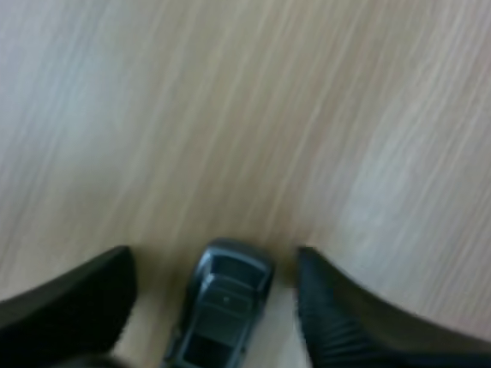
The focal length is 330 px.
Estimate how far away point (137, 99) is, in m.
0.09
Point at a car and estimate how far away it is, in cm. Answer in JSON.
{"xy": [221, 306], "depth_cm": 8.5}
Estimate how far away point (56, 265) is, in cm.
9.8
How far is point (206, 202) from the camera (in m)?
0.10
